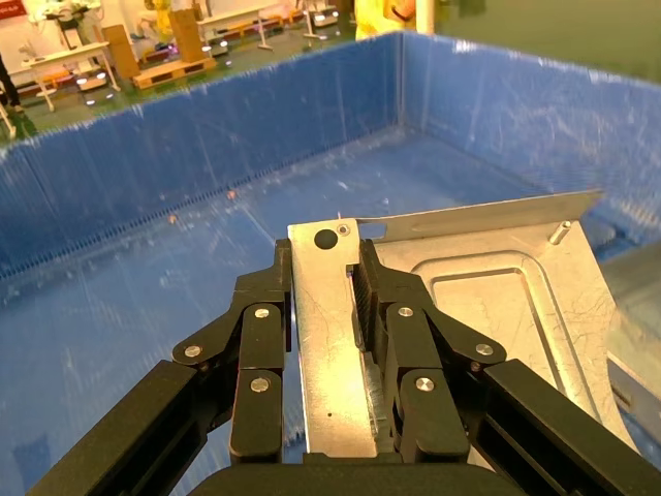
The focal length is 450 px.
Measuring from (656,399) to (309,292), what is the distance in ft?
0.497

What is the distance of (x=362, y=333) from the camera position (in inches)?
5.62

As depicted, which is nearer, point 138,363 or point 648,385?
point 648,385

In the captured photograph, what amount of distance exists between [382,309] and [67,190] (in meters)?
0.284

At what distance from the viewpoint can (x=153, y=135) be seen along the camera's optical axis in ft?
1.081

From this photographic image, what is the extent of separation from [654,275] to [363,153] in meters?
0.232

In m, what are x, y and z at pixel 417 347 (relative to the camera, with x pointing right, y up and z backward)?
(0.020, -0.023, -0.106)

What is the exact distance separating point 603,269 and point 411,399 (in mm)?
207

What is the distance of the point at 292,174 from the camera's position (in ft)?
1.283

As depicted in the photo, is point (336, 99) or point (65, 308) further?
point (336, 99)

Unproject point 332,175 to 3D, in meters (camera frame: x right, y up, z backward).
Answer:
(0.001, 0.062, -0.383)

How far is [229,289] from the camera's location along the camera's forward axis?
0.947 ft

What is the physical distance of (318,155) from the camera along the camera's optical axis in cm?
41.2

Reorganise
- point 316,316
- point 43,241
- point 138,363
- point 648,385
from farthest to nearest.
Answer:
point 43,241
point 138,363
point 648,385
point 316,316

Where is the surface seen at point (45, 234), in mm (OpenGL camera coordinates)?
(-212, 10, -319)

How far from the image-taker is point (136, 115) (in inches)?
12.48

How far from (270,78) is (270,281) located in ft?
0.866

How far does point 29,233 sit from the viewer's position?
1.025ft

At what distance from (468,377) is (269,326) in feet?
0.164

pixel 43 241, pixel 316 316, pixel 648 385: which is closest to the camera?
pixel 316 316

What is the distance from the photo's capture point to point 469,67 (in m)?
0.363

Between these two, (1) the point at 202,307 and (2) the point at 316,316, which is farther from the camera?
(1) the point at 202,307

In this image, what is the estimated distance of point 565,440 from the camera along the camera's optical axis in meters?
0.083
